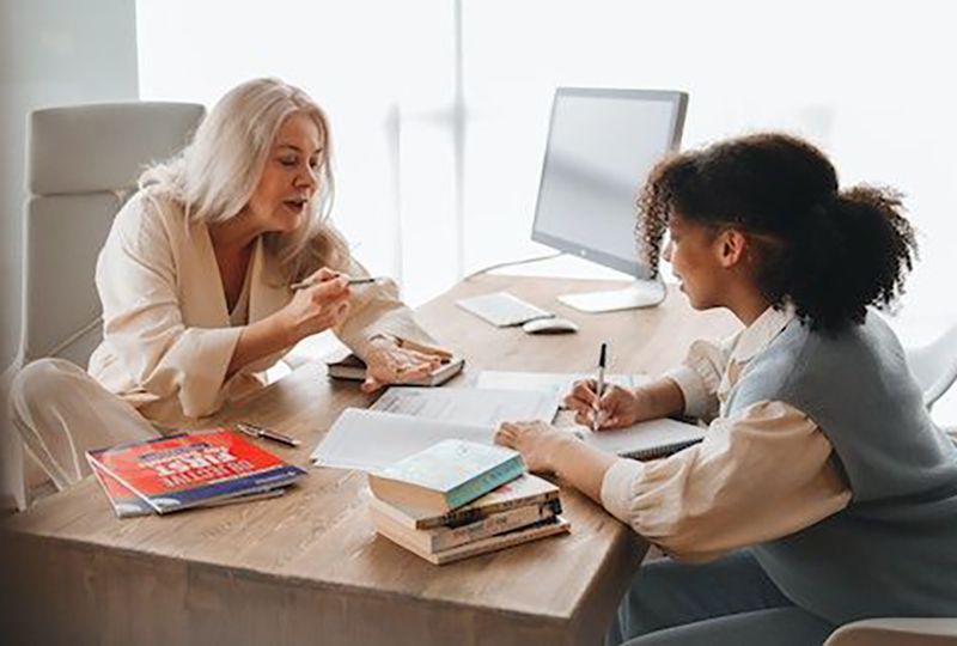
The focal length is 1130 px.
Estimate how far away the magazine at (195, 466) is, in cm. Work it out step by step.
Opposite edges: (87, 455), (304, 473)
Real size ~ 28.0 cm
Size in pixels = sqrt((304 - 87)**2 + (473 - 455)**2) = 218 px
Distance from the camera = focal length * real size / size in pixels = 1130 * 28.0 / 218 = 145.1 cm
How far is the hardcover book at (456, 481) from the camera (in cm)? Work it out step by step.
Opposite edges: (385, 502), (506, 448)
Real size ~ 14.9 cm
Size in pixels = sqrt((506 - 385)**2 + (502 - 448)**2) = 133 px
Distance from the camera = focal length * real size / size in pixels = 1130 * 14.9 / 133 = 126.6 cm
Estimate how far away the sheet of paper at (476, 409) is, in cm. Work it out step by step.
Opposite edges: (376, 400), (557, 411)
Real size ~ 28.8 cm
Size in pixels = sqrt((557 - 376)**2 + (411 - 400)**2) = 181 px
Distance from the camera = focal length * real size / size in pixels = 1130 * 28.8 / 181 = 179.8 cm
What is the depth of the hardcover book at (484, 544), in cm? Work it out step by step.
Opposite edges: (379, 535), (570, 531)
Real size ~ 21.2 cm
Size in pixels = sqrt((570 - 379)**2 + (535 - 531)**2) = 191 px
Distance from the camera = focal length * real size / size in pixels = 1130 * 21.2 / 191 = 125.4 cm
